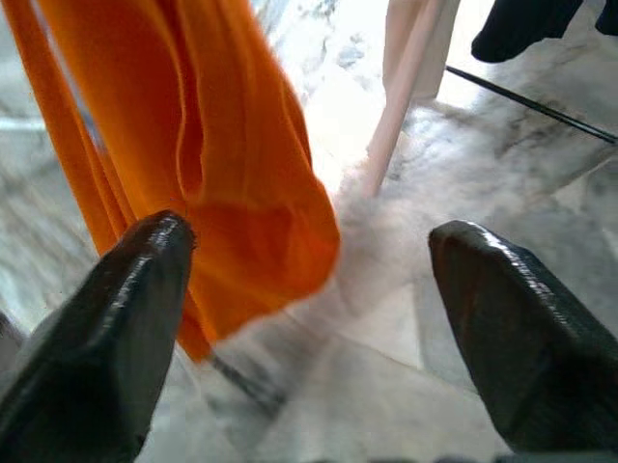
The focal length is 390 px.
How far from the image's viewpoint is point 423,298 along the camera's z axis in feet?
2.543

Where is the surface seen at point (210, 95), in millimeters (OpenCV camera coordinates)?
(-28, -37, 111)

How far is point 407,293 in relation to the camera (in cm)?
78.0

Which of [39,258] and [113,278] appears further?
[39,258]

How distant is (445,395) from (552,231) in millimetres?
444

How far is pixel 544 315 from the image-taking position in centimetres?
6.2

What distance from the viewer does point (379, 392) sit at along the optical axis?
27.17 inches

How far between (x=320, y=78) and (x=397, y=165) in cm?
34.5

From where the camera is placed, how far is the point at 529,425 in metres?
0.066

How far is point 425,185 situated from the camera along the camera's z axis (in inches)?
35.43

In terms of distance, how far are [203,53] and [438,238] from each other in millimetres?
78

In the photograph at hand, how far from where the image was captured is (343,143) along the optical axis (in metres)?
0.955

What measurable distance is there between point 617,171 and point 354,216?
0.648 meters

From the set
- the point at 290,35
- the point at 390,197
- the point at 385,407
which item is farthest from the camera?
the point at 290,35

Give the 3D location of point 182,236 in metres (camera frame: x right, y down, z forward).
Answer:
(-0.030, 0.002, 0.091)

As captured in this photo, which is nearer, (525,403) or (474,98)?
(525,403)

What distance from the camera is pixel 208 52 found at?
0.340 ft
